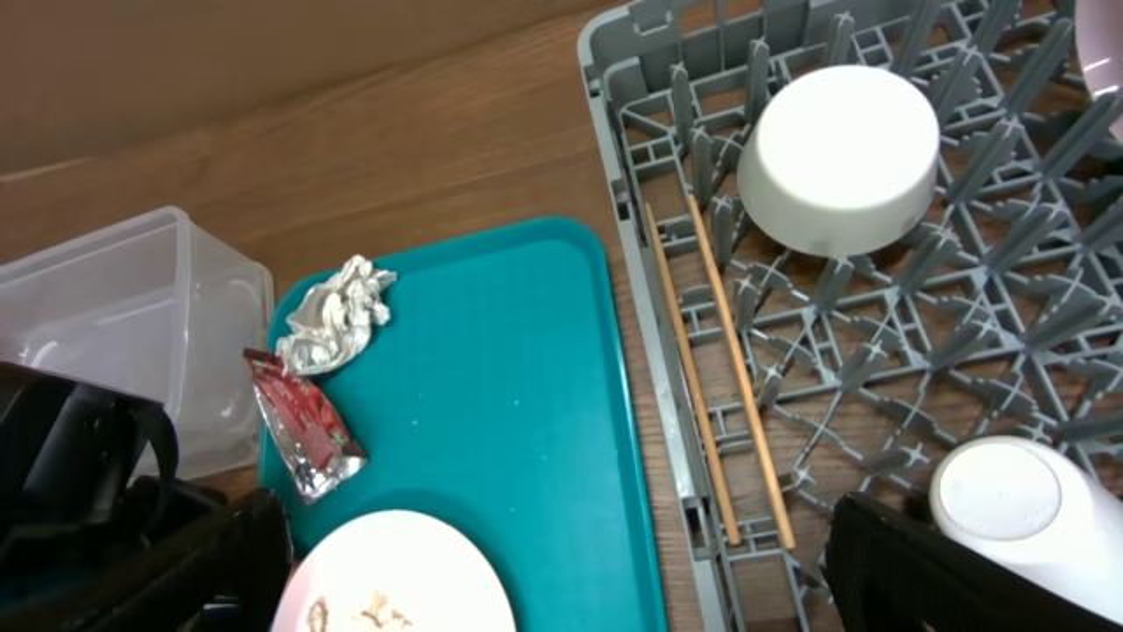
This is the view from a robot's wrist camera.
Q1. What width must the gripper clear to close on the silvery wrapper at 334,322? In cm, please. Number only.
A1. 6.7

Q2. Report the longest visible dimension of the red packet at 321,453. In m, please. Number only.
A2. 0.115

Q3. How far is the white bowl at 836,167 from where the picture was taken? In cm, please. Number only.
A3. 32.5

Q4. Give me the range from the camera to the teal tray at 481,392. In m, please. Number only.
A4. 0.439

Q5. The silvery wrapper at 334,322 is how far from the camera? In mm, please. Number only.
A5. 460

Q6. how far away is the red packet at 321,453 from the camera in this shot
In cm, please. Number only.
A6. 42.8

